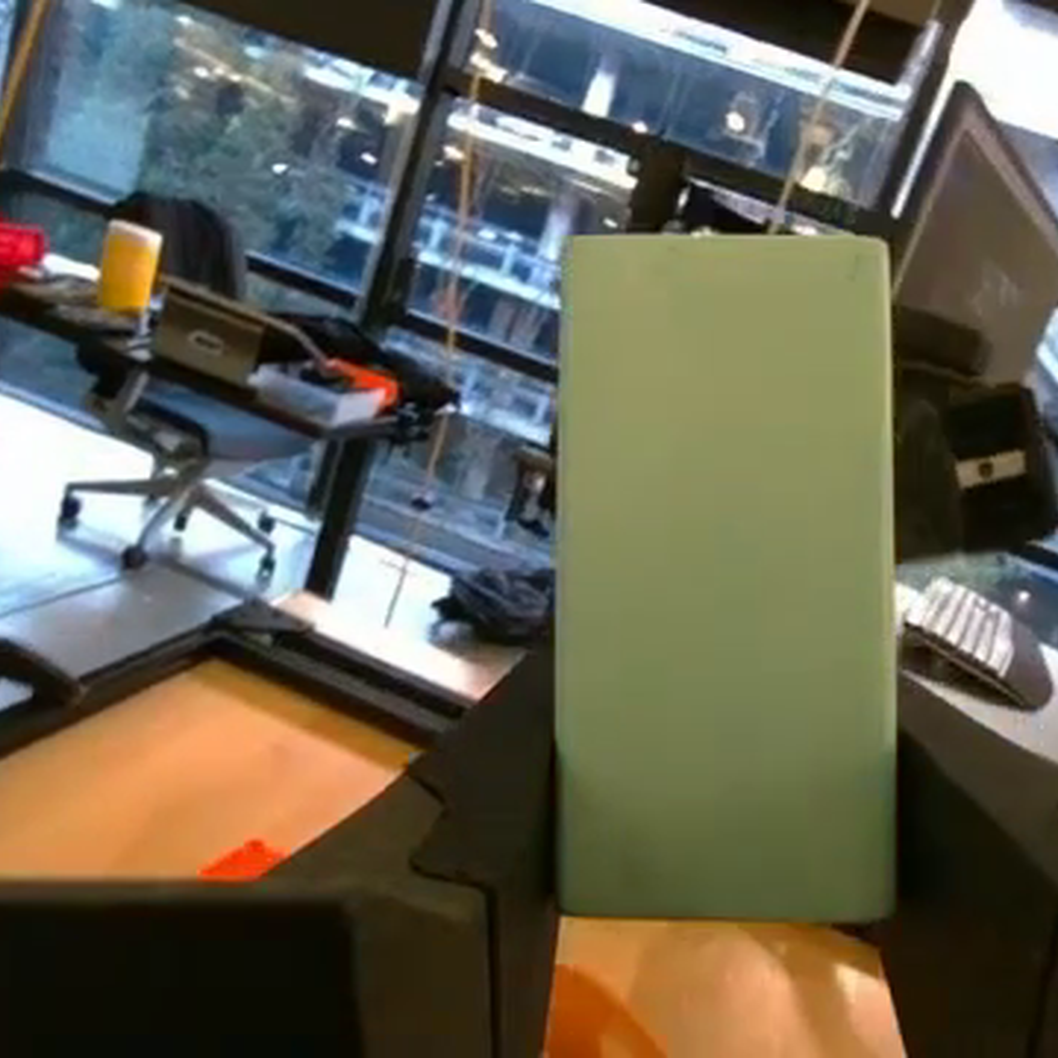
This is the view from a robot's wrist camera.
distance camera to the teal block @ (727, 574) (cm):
8.7
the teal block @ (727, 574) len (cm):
6.3
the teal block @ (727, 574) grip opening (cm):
3.1
